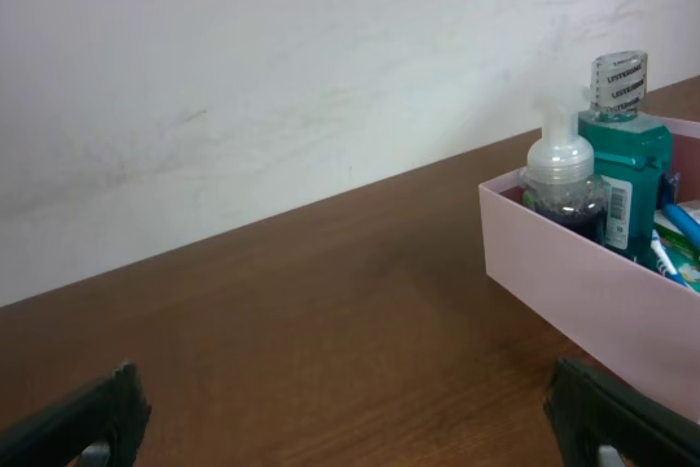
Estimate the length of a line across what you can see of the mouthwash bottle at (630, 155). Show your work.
Physical size ≈ 14.1 cm
Opposite edges: (606, 54), (650, 240)
Size in the image = √((650 - 606)² + (240 - 54)²) = 191 px
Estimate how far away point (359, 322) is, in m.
0.379
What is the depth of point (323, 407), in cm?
30.7
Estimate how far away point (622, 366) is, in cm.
26.5
